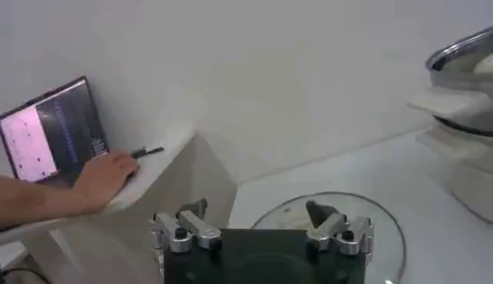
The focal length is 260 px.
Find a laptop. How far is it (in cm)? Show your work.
Pixel: (49, 131)
Edges: (39, 95), (70, 183)
Size in the image = sqrt((70 - 39)^2 + (183 - 95)^2) = 93 px
Physical size ≈ 27.6 cm
Distance from the camera = focal length * physical size / size in the image = 260 * 27.6 / 93 = 77.2 cm
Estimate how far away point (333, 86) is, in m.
0.637
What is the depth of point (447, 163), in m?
0.496
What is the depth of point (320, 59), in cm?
62.1
